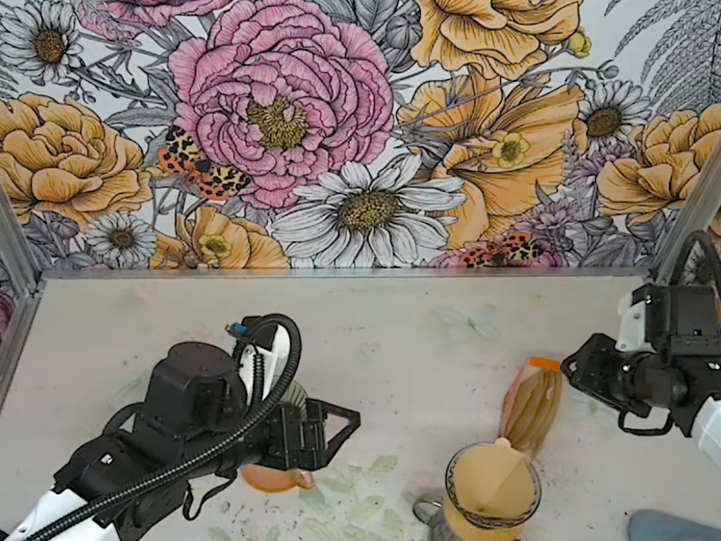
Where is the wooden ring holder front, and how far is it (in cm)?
(470, 533), 80.7 cm
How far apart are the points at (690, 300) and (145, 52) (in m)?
0.79
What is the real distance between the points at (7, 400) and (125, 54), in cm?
56.5
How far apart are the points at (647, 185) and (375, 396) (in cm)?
59.5
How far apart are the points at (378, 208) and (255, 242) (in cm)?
23.6
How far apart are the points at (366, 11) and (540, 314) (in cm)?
60.4
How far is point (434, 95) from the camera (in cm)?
102.0
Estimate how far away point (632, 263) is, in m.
1.30
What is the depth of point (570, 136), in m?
1.08
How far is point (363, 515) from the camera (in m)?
0.94
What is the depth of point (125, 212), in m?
1.19
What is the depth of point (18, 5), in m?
0.92
